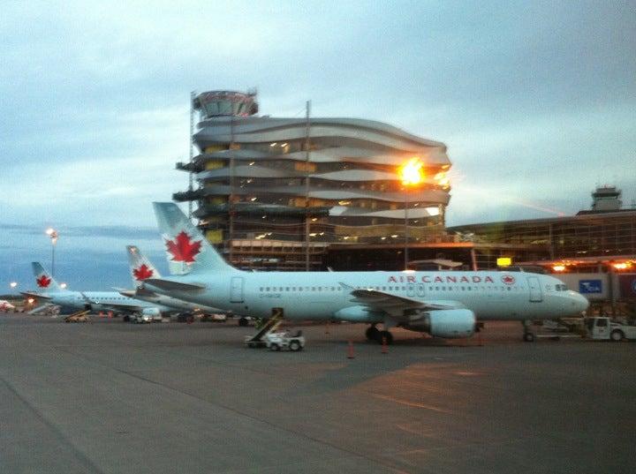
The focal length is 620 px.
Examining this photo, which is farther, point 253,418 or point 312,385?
point 312,385

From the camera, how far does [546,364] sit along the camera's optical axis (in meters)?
19.7

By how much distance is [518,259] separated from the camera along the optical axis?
76.1m

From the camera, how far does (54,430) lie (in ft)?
33.7

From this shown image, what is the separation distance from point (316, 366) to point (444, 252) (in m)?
59.9

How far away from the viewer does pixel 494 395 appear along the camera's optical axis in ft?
44.9

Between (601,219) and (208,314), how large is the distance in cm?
3949

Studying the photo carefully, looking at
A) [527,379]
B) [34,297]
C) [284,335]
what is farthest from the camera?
[34,297]

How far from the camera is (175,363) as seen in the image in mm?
20875

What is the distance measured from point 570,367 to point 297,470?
544 inches

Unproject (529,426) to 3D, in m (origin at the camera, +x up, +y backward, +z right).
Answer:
(-3.20, -10.50, 3.57)

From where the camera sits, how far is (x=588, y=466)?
8047 millimetres

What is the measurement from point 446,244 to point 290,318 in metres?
47.1

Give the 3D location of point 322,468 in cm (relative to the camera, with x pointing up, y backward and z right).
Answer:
(-295, -792, 6)

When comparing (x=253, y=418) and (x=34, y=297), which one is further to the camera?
(x=34, y=297)

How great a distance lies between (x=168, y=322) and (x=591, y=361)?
139 feet

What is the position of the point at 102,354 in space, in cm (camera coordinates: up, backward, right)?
(-461, -2442, -844)

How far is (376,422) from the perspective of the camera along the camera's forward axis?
35.6ft

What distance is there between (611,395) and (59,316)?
66.6 metres

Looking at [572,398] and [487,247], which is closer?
[572,398]

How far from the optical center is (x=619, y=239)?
195 feet

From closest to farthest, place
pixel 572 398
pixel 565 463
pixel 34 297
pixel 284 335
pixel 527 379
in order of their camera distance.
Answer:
pixel 565 463 → pixel 572 398 → pixel 527 379 → pixel 284 335 → pixel 34 297

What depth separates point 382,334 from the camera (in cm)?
2870
